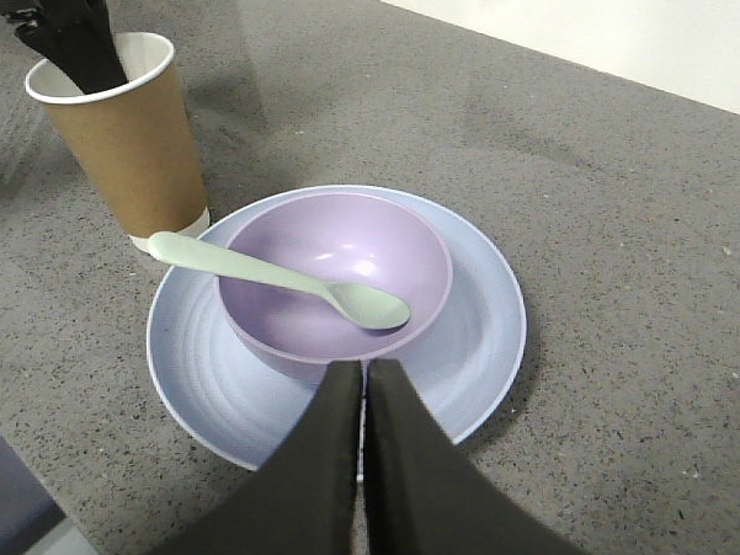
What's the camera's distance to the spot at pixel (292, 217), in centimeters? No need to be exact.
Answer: The z-distance from the camera to the spot at pixel (292, 217) is 40 cm.
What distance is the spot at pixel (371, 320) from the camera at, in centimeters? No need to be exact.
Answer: The camera sees the spot at pixel (371, 320) at a depth of 38 cm.
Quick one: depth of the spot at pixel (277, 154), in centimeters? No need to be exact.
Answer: The spot at pixel (277, 154) has a depth from the camera of 54 cm.
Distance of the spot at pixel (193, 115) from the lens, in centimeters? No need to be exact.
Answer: The spot at pixel (193, 115) has a depth from the camera of 59 cm.
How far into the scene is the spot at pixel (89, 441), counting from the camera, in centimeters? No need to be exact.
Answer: Along the camera's viewing axis, the spot at pixel (89, 441) is 35 cm out.
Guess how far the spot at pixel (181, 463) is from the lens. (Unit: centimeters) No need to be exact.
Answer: In camera coordinates, the spot at pixel (181, 463) has a depth of 34 cm.
